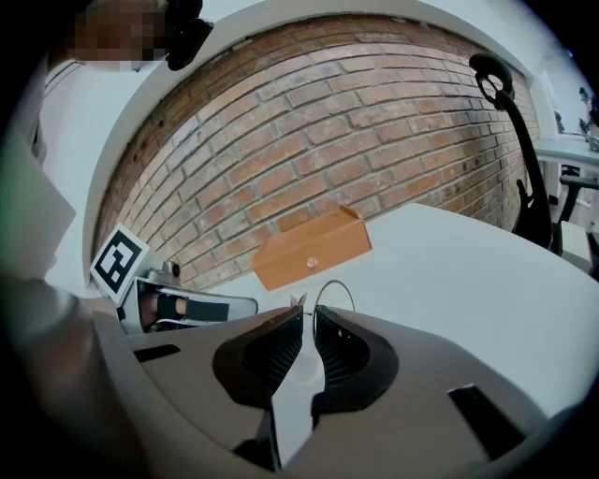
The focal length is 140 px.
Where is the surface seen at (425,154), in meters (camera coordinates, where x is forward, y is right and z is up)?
(0.314, 0.368, 0.256)

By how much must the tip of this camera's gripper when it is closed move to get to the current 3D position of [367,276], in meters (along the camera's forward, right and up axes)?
(0.108, 0.109, -0.008)

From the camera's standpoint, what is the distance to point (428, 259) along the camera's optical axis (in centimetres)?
17.6

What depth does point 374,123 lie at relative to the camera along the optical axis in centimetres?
29.6

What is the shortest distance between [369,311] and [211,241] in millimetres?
471

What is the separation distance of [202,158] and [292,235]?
0.351 metres

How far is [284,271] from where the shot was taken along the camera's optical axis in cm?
28.4

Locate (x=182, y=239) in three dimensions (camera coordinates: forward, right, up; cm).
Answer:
(41.7, -44.0, -0.5)

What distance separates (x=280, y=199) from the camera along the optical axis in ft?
1.225

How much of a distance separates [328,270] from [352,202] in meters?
0.208

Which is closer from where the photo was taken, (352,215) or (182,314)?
(182,314)

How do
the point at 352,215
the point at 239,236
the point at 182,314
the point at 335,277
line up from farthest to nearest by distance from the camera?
the point at 239,236
the point at 352,215
the point at 335,277
the point at 182,314

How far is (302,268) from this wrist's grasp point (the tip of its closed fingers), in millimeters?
173

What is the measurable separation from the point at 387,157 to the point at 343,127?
143mm

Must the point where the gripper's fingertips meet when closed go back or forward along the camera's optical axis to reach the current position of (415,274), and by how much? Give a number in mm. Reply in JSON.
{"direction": "forward", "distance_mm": 62}

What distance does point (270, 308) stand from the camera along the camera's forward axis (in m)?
0.249

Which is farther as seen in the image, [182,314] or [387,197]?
[387,197]

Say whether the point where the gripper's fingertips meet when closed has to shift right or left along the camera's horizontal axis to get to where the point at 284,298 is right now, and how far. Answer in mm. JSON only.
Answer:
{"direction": "left", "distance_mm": 32}

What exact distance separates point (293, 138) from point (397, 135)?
291mm

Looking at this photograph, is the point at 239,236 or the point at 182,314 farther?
the point at 239,236

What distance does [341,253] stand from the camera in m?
0.267

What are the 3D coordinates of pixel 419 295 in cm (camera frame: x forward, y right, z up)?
(14.0, 14.3, -7.0)

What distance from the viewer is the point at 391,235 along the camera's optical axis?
27.8 cm

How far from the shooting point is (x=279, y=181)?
1.172 ft

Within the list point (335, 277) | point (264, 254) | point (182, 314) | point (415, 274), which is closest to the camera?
point (182, 314)

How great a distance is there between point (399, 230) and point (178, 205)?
64.4 cm

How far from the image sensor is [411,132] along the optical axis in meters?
0.295
